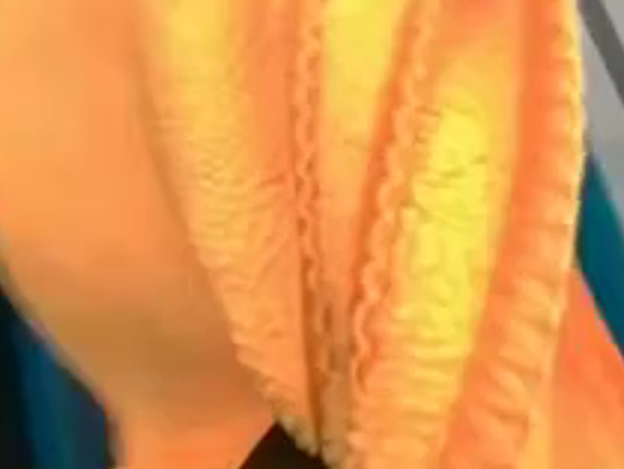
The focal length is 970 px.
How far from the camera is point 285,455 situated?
0.281 feet

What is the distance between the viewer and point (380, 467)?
0.239 ft

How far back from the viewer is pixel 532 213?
0.08 m

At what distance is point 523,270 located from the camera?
0.08 meters

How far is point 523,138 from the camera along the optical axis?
0.09 m

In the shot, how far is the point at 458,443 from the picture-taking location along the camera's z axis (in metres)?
0.07
